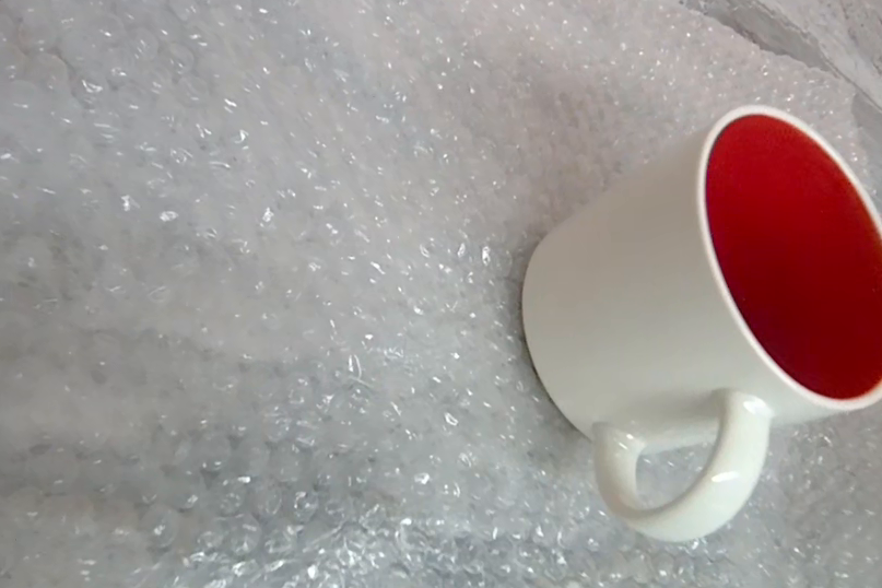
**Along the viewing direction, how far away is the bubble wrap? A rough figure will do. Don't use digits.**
Nineteen centimetres.

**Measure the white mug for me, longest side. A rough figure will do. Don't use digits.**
Eleven centimetres.

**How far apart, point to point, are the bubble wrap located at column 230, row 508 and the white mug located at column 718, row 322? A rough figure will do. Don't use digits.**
Fourteen centimetres.

